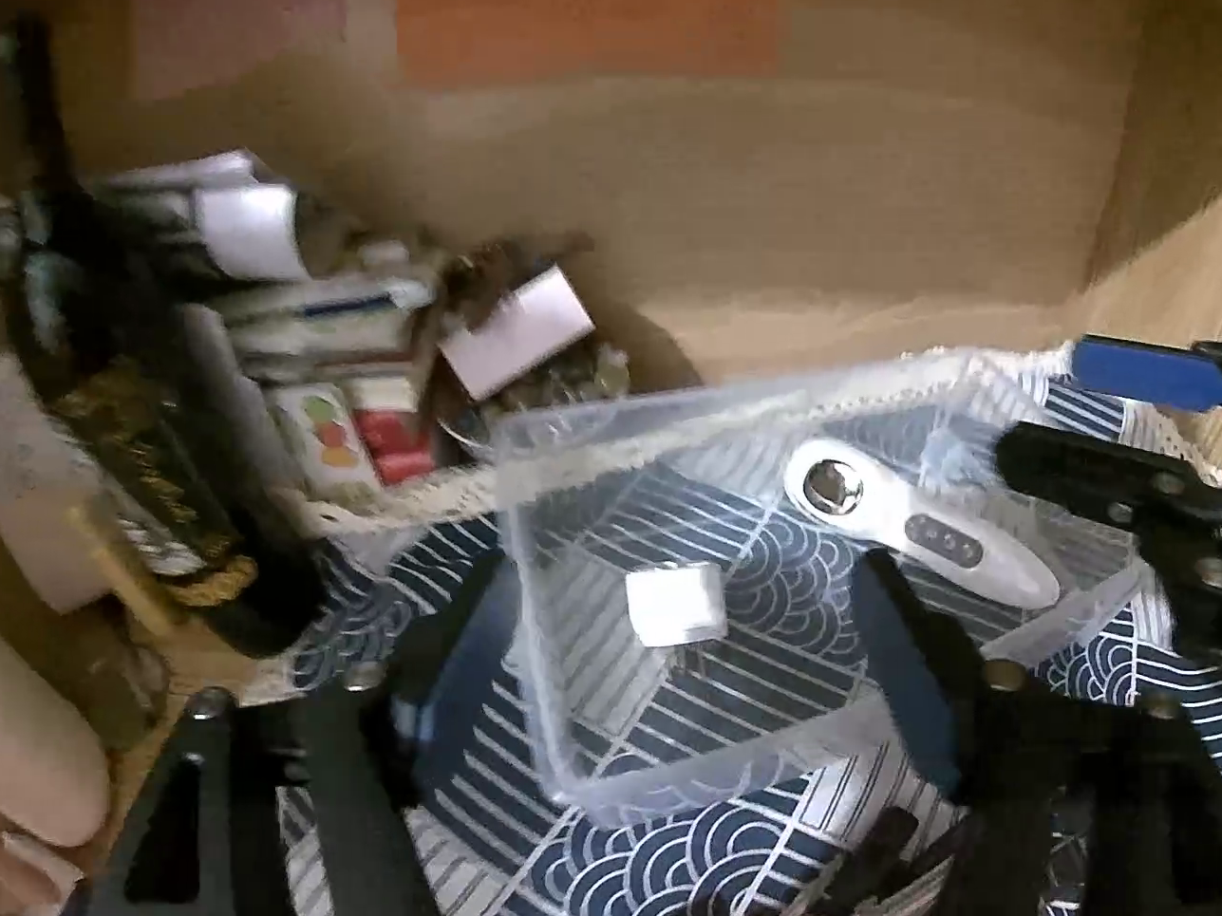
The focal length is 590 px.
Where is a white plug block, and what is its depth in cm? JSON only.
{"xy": [674, 606], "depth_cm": 21.3}
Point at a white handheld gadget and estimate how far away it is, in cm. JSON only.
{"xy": [914, 532], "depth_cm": 26.4}
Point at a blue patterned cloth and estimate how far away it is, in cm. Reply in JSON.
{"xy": [762, 869], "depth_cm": 16.0}
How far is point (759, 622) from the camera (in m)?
0.248
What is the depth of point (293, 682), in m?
0.198
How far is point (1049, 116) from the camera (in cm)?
32.8
